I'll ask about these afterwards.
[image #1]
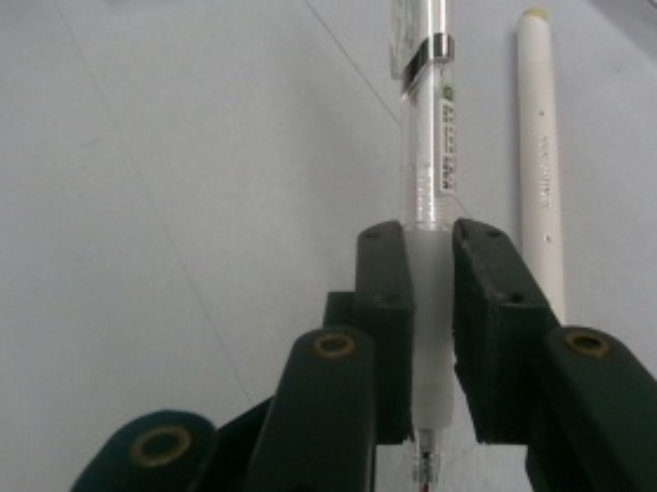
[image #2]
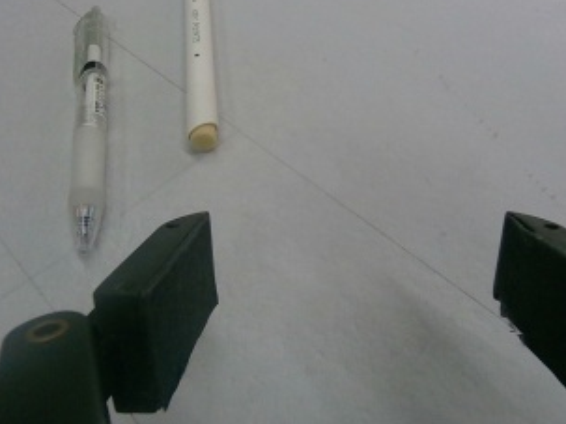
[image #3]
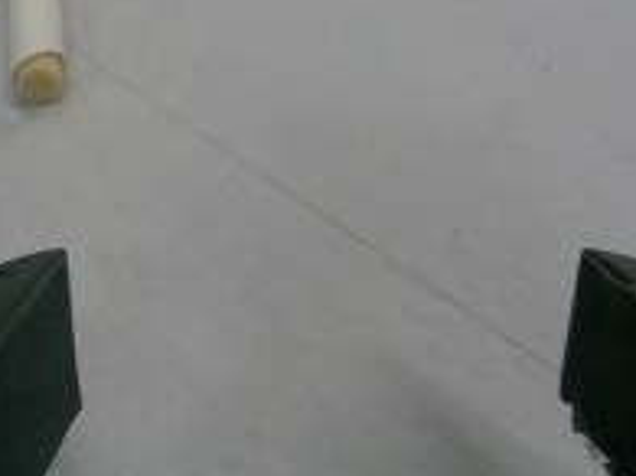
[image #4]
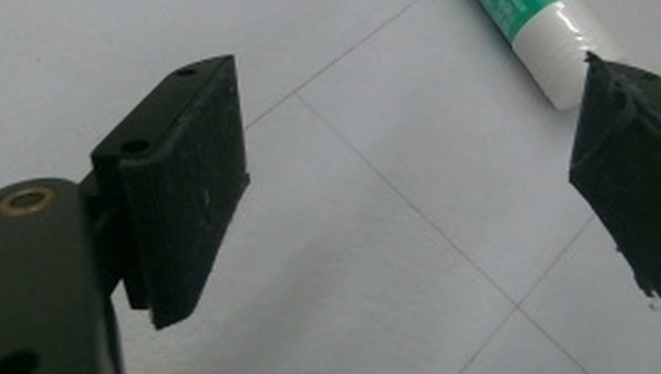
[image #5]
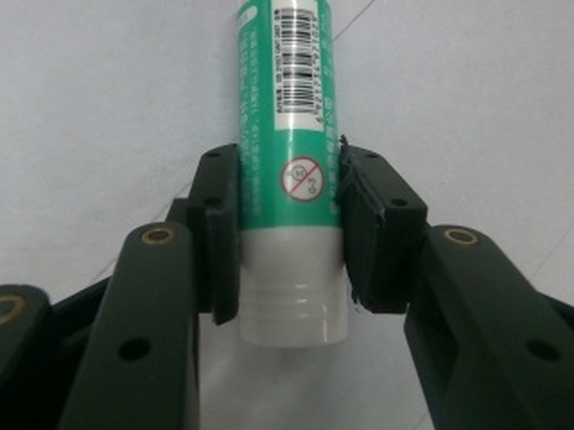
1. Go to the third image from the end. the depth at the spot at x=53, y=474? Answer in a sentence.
The image puts the spot at x=53, y=474 at a depth of 11.5 centimetres.
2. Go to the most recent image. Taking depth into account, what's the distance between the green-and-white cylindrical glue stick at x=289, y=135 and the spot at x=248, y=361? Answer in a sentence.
As the crow flies, the green-and-white cylindrical glue stick at x=289, y=135 to the spot at x=248, y=361 is 6.1 centimetres.
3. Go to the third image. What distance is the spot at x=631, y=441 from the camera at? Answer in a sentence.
The spot at x=631, y=441 has a depth from the camera of 8.8 centimetres.
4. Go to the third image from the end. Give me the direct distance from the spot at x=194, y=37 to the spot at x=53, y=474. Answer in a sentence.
The direct distance between the spot at x=194, y=37 and the spot at x=53, y=474 works out to 11.0 centimetres.
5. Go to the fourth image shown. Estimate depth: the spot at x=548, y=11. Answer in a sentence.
Along the camera's viewing axis, the spot at x=548, y=11 is 15.5 centimetres out.
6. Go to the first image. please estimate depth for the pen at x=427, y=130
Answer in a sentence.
Looking through the camera, the pen at x=427, y=130 is about 8.8 centimetres away.
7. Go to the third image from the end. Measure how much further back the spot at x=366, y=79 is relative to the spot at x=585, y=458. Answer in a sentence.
The spot at x=366, y=79 is more remote from the camera than the spot at x=585, y=458 by 4.7 centimetres.
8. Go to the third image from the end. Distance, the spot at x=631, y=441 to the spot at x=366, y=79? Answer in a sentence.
The vector from the spot at x=631, y=441 to the spot at x=366, y=79 has a length of 10.9 centimetres.
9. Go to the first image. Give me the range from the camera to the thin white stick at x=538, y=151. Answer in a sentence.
From the lens, the thin white stick at x=538, y=151 is about 16.7 centimetres away.
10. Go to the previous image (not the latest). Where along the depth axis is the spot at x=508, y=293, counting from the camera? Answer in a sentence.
The distance from the camera to the spot at x=508, y=293 is 14.7 centimetres.
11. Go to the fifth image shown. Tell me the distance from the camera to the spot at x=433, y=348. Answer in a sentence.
The image puts the spot at x=433, y=348 at a depth of 6.8 centimetres.
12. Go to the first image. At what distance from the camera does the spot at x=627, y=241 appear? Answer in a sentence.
Relative to the camera, the spot at x=627, y=241 sits at a depth of 16.4 centimetres.
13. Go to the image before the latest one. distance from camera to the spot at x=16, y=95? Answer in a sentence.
Relative to the camera, the spot at x=16, y=95 sits at a depth of 17.1 centimetres.
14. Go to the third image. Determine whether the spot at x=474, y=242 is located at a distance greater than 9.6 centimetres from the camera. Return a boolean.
true
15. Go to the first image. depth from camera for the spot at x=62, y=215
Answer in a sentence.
Relative to the camera, the spot at x=62, y=215 sits at a depth of 19.1 centimetres.
